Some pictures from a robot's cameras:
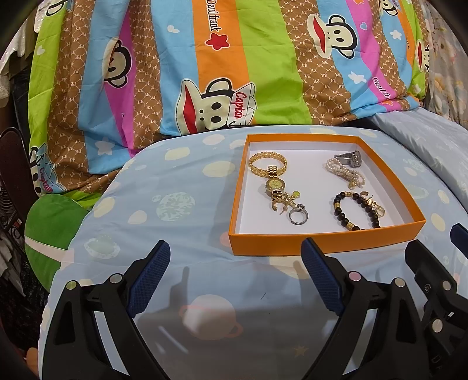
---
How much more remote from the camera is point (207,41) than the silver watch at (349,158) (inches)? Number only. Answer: 5.0
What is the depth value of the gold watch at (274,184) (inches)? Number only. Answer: 8.3
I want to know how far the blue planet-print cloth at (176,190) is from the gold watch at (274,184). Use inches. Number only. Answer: 5.3
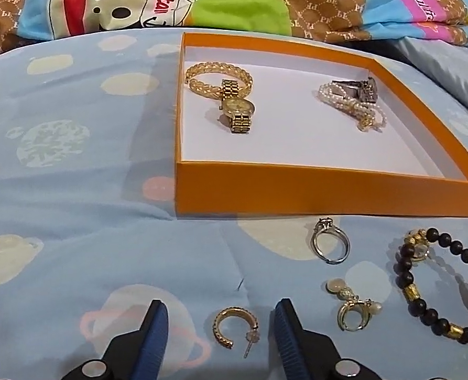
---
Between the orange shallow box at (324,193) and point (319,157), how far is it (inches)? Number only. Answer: 2.3
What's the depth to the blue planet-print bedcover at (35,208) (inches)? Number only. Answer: 5.8
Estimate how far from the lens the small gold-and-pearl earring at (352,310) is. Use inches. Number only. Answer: 5.1
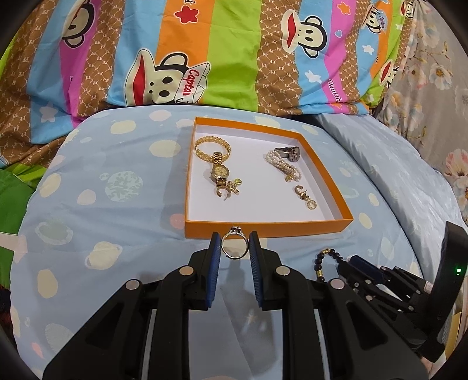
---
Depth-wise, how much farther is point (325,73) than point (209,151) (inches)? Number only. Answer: 8.0
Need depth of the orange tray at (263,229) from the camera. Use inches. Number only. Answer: 6.9
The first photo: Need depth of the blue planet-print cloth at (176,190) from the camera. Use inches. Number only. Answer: 9.7
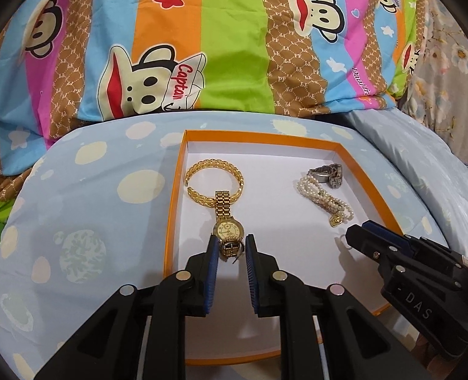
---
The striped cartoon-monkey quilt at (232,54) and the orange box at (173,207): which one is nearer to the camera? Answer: orange box
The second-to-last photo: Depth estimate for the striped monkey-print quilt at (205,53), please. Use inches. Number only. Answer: 14.1
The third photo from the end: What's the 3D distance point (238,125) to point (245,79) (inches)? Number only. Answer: 3.3
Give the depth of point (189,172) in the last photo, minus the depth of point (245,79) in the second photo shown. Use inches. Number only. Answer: -3.6
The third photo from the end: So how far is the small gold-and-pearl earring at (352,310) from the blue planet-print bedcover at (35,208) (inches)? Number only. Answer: 6.5
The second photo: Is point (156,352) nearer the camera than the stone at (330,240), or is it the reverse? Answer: point (156,352)
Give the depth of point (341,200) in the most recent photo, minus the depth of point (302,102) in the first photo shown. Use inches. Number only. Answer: -8.2
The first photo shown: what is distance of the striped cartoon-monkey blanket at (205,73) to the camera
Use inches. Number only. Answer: 15.4
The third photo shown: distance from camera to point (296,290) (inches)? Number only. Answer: 2.5
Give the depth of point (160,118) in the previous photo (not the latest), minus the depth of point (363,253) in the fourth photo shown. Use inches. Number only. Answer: 7.8
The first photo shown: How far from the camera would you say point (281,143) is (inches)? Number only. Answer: 11.6
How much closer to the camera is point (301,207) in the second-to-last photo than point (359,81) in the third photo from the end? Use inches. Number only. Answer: 3.6
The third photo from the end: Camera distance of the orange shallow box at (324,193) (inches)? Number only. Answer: 6.2
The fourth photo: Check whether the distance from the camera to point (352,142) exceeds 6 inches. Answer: Yes
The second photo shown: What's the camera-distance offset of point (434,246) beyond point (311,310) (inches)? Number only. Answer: 1.4
